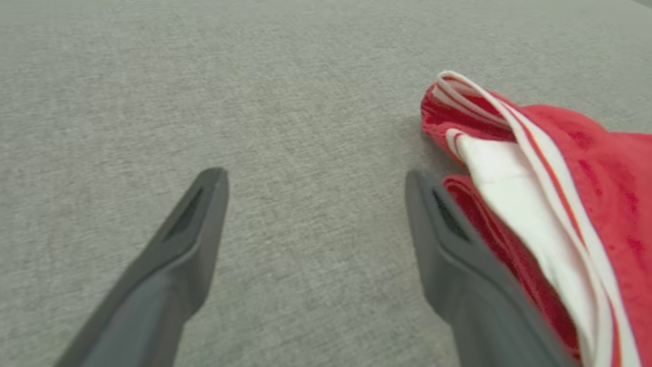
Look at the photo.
Nearer to camera: pixel (605,294), or pixel (118,343)?
pixel (118,343)
Pixel (169,178) — depth (inches)? Digits only.
6.2
Please tell me the depth of the garment located at (538,209) as seen from the camera. (Unit: inches) Digits only.
6.4
farther from camera: pixel (169,45) or pixel (328,15)?
pixel (328,15)
Work out how far pixel (255,27) is from the camera's viewpoint. (Unit: inches) Digits only.
9.9
How far off is pixel (169,178) from pixel (169,45) (inches)? Digits only.
4.0
Estimate the distance that separates the garment located at (538,209) and pixel (328,15). (Unit: inches) Digits only.
7.3
